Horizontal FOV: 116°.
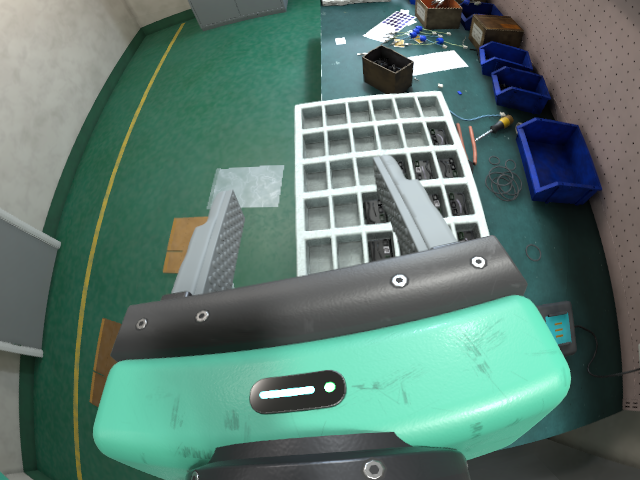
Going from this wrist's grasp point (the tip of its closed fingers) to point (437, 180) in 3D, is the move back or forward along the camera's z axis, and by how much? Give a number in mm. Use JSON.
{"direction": "forward", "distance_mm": 430}

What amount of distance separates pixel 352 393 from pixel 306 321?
0.02m

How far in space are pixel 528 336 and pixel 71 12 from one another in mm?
3572

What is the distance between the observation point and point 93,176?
207.3 centimetres

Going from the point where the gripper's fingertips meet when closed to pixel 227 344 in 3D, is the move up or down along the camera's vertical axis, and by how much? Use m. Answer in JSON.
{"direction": "down", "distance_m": 0.051}

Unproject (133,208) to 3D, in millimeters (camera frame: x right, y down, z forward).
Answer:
(-1249, -211, 1858)

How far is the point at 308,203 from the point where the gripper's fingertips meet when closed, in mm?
476

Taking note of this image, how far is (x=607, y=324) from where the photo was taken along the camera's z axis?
475 millimetres

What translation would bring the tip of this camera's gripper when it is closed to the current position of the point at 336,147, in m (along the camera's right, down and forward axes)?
(0.045, -0.184, 0.537)

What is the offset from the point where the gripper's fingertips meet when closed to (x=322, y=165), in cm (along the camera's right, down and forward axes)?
(1.3, -13.1, 49.5)

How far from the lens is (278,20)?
2.46m

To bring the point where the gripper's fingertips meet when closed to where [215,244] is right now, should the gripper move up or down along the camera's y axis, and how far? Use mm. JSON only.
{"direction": "down", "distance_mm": 29}

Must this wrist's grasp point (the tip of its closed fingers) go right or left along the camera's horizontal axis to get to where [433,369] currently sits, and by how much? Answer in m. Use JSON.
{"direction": "right", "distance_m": 0.029}

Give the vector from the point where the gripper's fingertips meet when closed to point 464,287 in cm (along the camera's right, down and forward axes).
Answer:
(4.1, 3.8, -9.6)

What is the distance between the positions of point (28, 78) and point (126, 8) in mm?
1714

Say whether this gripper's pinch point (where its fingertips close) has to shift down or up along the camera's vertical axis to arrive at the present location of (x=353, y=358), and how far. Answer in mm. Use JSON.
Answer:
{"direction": "down", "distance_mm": 50}

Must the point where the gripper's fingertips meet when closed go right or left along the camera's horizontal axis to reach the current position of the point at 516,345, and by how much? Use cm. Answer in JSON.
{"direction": "right", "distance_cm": 4.6}

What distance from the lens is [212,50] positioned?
2424 millimetres

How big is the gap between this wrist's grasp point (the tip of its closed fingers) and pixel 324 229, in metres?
0.47

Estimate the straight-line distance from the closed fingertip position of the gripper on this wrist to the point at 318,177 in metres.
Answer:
0.53
